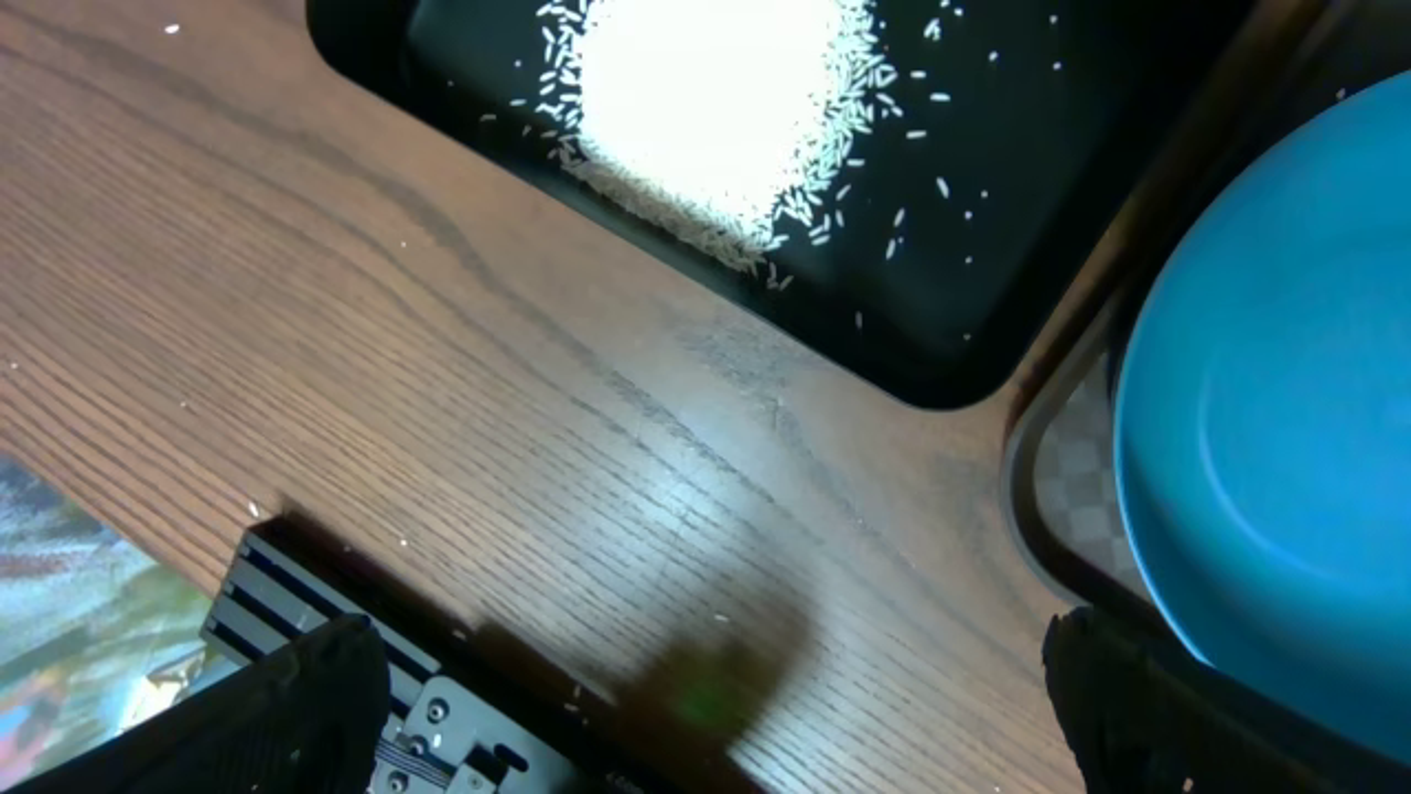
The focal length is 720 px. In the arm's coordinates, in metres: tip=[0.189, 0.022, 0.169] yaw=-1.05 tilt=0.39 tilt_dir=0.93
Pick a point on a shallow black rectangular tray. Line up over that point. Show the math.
Shallow black rectangular tray: at (1015, 290)
Going straight down, the gripper lands at: (786, 442)
Offset right in the picture ~ 0.079 m
Offset up in the picture ~ 0.057 m
Picture right, in the arm's axes = (cos(yaw), sin(yaw)) = (cos(-1.05), sin(-1.05)) = (0.498, -0.867)
Picture up, in the arm's axes = (-sin(yaw), cos(yaw)) = (0.867, 0.498)
Move = offset right * picture right + offset up * picture up = 0.079 * (0.498, -0.867) + 0.057 * (0.867, 0.498) = (0.089, -0.040) m
Goal = tip + move = (0.189, 0.022) + (0.089, -0.040) = (0.278, -0.018) m
Length of the move = sqrt(0.089**2 + (-0.040)**2) = 0.098 m
Already lined up (within 0.02 m)? 0.098 >= 0.02, so no
